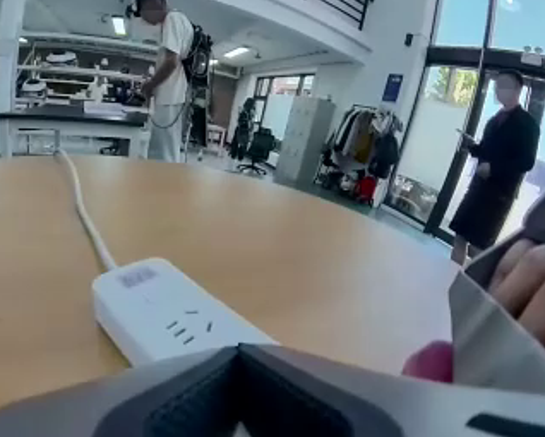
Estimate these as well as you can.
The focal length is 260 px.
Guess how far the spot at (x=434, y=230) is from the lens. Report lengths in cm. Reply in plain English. The camera is separated from the spot at (x=434, y=230) by 370.2 centimeters.
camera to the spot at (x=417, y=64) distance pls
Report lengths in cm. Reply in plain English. The spot at (x=417, y=64) appears at a camera distance of 351.1 centimeters.
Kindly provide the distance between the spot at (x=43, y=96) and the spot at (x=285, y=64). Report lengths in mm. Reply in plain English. The straight-line distance between the spot at (x=43, y=96) and the spot at (x=285, y=64) is 4772 millimeters.
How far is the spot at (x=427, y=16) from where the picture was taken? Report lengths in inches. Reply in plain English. Looking through the camera, the spot at (x=427, y=16) is about 126.9 inches away.
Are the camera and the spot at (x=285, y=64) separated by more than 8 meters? No
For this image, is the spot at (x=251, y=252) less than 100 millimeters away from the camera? No
